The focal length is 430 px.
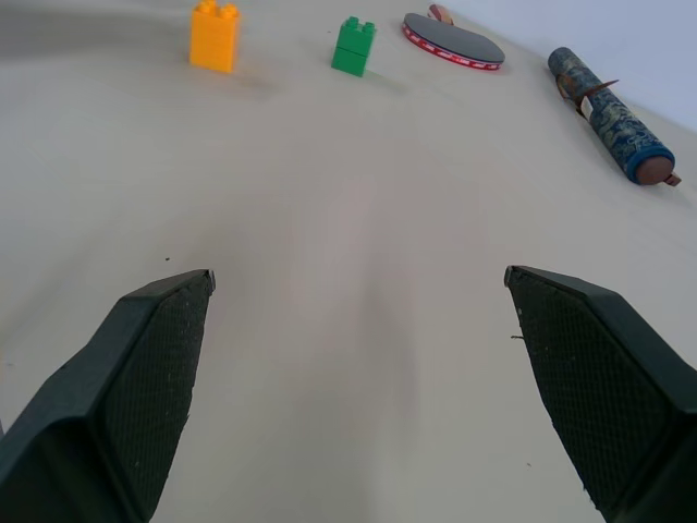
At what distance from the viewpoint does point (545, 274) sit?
90 mm

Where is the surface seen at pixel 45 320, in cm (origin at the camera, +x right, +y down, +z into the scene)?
(-9.9, 2.0, 14.1)

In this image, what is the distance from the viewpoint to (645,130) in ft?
1.315

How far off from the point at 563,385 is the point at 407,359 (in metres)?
0.093

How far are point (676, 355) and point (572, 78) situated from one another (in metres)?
0.580

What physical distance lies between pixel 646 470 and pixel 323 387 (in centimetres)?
10.3

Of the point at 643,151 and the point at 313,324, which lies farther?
the point at 643,151

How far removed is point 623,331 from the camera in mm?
67

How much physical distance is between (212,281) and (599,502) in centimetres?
9.0

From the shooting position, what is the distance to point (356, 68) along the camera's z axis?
15.32 inches

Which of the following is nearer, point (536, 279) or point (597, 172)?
point (536, 279)

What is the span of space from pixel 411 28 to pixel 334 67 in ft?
0.699

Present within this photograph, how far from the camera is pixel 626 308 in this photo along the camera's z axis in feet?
0.235

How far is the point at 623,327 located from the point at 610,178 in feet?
1.219

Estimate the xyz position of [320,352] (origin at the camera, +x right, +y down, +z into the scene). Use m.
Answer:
(-0.009, 0.034, 0.160)

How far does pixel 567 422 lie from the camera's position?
77 millimetres

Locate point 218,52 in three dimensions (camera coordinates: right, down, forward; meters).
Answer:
(-0.092, -0.151, 0.313)

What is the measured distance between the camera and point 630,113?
0.431m

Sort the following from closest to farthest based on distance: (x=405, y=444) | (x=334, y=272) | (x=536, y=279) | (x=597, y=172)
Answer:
(x=536, y=279) < (x=405, y=444) < (x=334, y=272) < (x=597, y=172)

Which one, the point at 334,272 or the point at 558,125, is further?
the point at 558,125

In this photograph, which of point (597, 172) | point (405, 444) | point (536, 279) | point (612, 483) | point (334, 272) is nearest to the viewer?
point (612, 483)

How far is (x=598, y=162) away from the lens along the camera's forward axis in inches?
15.63

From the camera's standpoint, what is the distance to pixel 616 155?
1.335 ft
